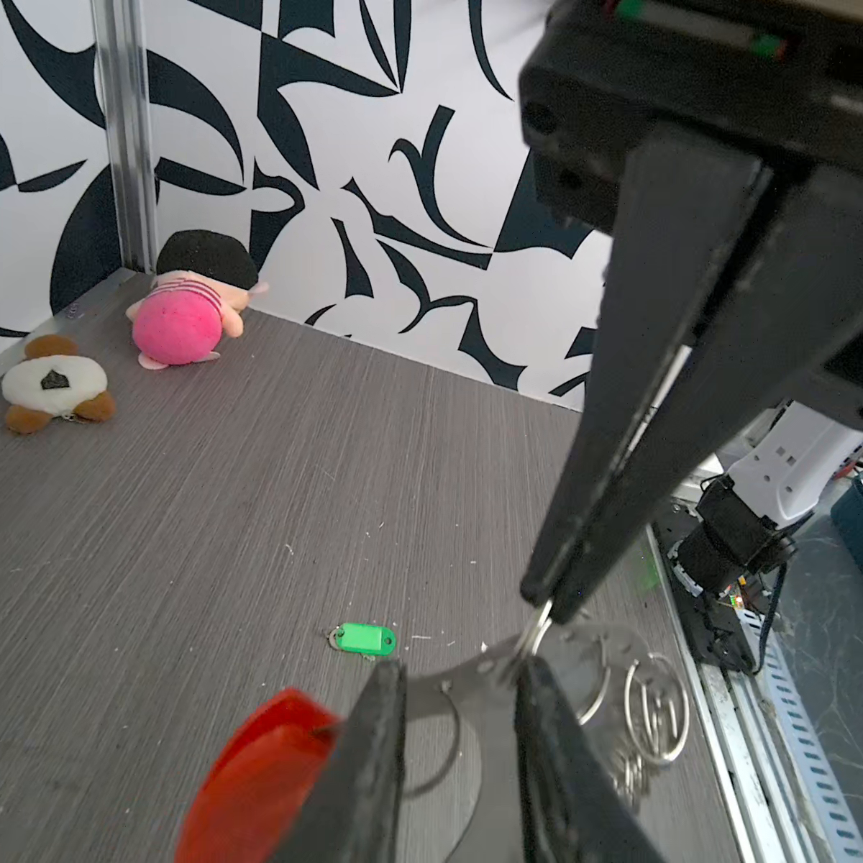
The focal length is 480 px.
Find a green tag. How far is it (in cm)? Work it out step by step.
Pixel: (356, 636)
Edge pixels: (332, 634), (394, 643)
Size in pixels = sqrt((394 - 332)^2 + (643 - 634)^2) = 63 px
Physical size ≈ 5.2 cm
Distance from the camera = focal length * physical size / size in pixels = 480 * 5.2 / 63 = 39.6 cm
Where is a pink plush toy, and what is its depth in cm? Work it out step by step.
Pixel: (207, 282)
Edge pixels: (158, 369), (232, 237)
Size in pixels = sqrt((232 - 158)^2 + (369 - 237)^2) = 151 px
Physical size ≈ 17.5 cm
Distance from the camera = focal length * physical size / size in pixels = 480 * 17.5 / 151 = 55.6 cm
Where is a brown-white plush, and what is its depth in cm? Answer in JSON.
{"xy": [54, 385], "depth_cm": 43.8}
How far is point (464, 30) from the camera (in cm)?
53.5
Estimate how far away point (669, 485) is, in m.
0.08
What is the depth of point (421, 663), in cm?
39.8
